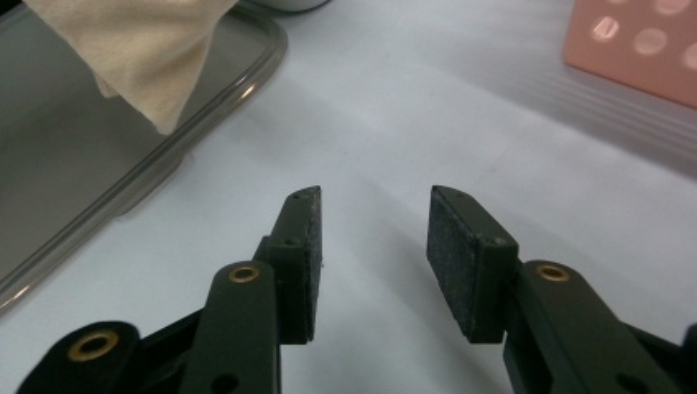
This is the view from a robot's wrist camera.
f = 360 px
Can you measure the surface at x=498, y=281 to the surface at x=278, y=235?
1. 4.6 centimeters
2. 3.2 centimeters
1
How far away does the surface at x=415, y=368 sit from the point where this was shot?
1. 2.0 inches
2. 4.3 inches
2
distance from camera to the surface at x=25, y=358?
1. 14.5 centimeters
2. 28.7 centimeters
1
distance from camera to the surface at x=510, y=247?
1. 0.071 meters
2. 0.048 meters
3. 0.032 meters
1
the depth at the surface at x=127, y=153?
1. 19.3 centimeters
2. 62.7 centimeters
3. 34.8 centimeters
1
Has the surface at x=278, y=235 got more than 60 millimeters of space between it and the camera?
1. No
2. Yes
2
